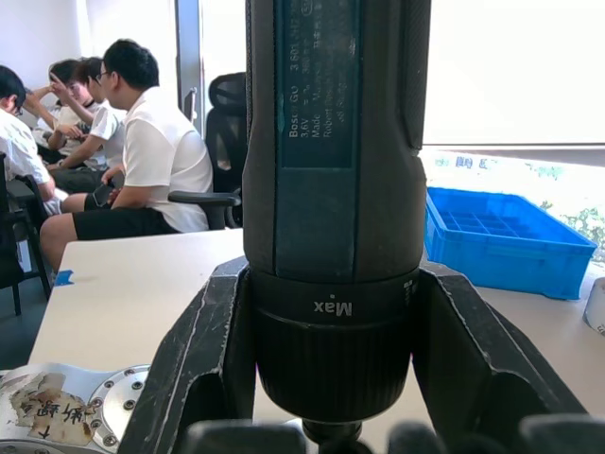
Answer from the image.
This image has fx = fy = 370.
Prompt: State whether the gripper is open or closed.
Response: Closed around an object

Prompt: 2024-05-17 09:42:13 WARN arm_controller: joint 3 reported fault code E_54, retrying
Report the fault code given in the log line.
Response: E_54

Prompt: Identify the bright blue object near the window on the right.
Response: It is a plastic crate with a divided, grid-like interior.

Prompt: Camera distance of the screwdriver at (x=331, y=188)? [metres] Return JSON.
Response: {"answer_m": 0.067}

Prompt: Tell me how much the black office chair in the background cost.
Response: The photo doesn't show the chair's price, so I can't tell.

